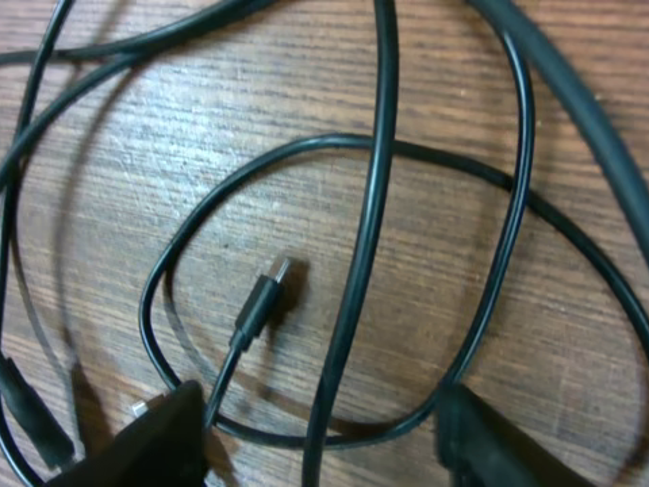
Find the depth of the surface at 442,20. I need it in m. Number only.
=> 0.11
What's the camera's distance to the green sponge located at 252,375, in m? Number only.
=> not in this picture
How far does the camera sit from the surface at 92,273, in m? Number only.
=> 0.14
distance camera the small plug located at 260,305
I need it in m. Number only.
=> 0.12
